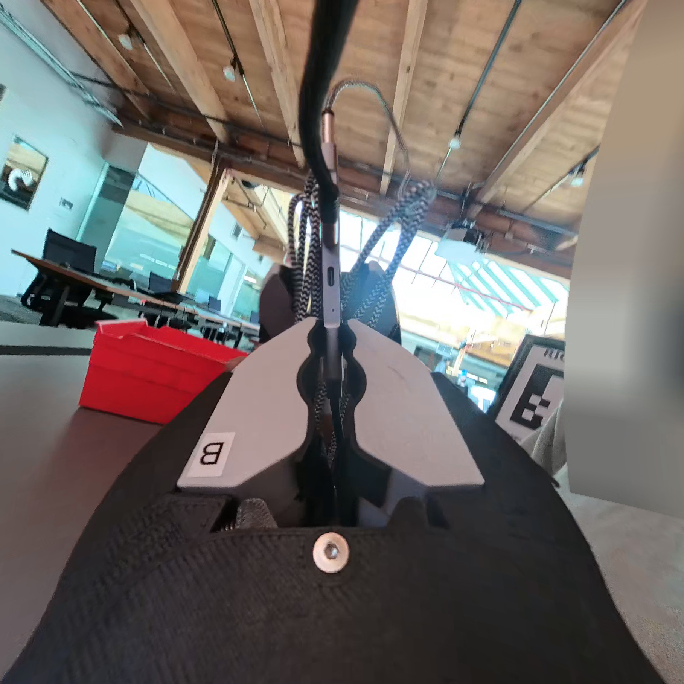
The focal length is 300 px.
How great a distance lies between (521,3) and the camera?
6.777ft

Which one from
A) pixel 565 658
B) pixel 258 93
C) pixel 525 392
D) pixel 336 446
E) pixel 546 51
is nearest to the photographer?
pixel 565 658

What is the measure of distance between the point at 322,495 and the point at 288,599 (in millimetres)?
75

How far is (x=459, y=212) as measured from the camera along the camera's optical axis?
4.190 meters

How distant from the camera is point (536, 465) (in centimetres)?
6.8

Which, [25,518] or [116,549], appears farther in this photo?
[25,518]

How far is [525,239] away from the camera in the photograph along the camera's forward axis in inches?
164.00

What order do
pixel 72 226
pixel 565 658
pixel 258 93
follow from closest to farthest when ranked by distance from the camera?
pixel 565 658, pixel 258 93, pixel 72 226

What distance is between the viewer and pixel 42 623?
0.143ft

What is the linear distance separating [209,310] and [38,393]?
4.622 metres

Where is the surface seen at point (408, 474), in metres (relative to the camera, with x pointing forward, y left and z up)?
(0.065, -0.014, -0.029)

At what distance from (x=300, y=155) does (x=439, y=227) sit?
216.6 centimetres

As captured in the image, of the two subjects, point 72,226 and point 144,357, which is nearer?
point 144,357

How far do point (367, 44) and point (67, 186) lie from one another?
4.581m

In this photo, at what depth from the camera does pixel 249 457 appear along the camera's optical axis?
6.8cm

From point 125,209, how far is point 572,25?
5690mm

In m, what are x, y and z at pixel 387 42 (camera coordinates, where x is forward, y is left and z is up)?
(2.584, -0.381, 2.513)

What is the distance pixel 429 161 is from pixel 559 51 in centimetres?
160.9

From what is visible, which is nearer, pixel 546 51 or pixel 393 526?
pixel 393 526

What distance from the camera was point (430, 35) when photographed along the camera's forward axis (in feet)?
7.958

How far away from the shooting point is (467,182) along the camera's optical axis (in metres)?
3.865

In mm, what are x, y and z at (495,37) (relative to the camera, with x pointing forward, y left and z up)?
(2284, -1129, 2234)

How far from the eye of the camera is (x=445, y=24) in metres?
2.312
